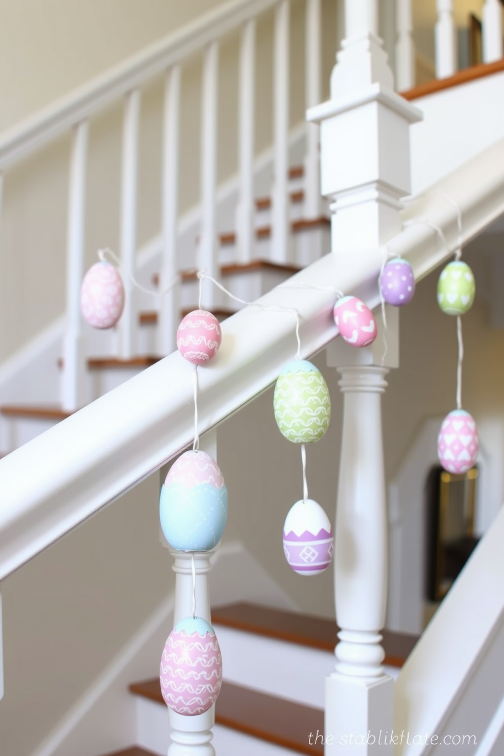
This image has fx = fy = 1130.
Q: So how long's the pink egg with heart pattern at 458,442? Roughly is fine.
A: 6 cm
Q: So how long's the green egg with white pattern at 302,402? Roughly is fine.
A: 6 cm
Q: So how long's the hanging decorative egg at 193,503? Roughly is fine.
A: 7 cm
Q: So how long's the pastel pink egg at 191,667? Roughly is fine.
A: 7 cm
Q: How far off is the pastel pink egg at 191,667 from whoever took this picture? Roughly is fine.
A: 81 cm
